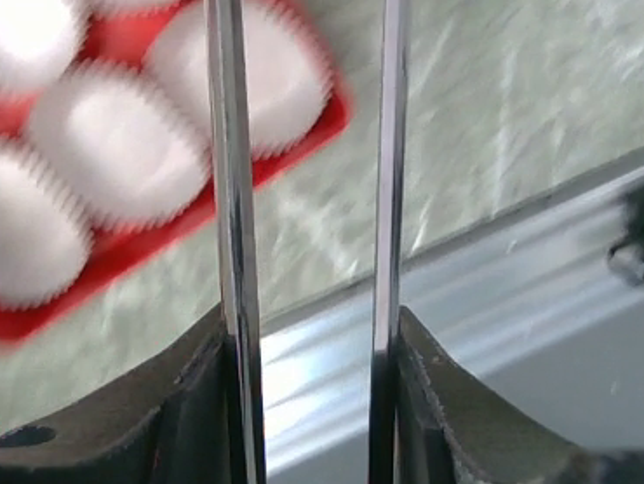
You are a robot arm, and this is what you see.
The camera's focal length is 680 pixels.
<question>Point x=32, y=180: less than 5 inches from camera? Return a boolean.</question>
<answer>false</answer>
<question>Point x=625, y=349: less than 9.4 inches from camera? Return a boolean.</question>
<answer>false</answer>
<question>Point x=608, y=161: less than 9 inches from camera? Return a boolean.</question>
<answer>false</answer>
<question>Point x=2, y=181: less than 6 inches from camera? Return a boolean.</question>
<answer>false</answer>
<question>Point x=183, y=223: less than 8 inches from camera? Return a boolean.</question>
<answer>false</answer>
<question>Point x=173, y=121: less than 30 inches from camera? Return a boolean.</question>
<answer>true</answer>
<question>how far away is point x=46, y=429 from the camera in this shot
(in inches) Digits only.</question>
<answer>3.1</answer>
